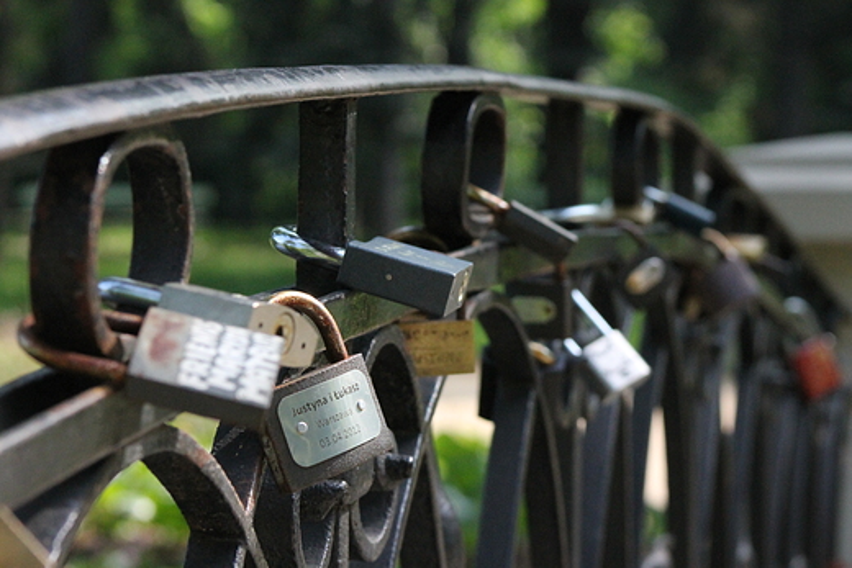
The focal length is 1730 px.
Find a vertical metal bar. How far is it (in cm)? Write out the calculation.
Location: (325, 182)
Edge pixels: (318, 293), (331, 100)
Size in the image = √((331 − 318)² + (293 − 100)²) = 193 px
Physical size ≈ 8.2 cm
Depth = focal length × physical size ÷ size in the image = 1730 × 8.2 ÷ 193 = 73.5 cm
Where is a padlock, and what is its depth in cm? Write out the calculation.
Location: (222, 313)
Edge pixels: (102, 280), (318, 339)
Size in the image = √((318 − 102)² + (339 − 280)²) = 224 px
Physical size ≈ 7.9 cm
Depth = focal length × physical size ÷ size in the image = 1730 × 7.9 ÷ 224 = 61.0 cm
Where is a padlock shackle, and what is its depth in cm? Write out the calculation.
Location: (318, 321)
Edge pixels: (285, 290), (348, 357)
Size in the image = √((348 − 285)² + (357 − 290)²) = 92 px
Physical size ≈ 3.6 cm
Depth = focal length × physical size ÷ size in the image = 1730 × 3.6 ÷ 92 = 67.7 cm
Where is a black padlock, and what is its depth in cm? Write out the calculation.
Location: (323, 411)
Edge pixels: (321, 303), (321, 480)
Size in the image = 480 − 303 = 177 px
Physical size ≈ 6.9 cm
Depth = focal length × physical size ÷ size in the image = 1730 × 6.9 ÷ 177 = 67.4 cm
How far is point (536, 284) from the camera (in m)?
0.969
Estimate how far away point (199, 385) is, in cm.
58.1
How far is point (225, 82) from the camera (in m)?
0.625
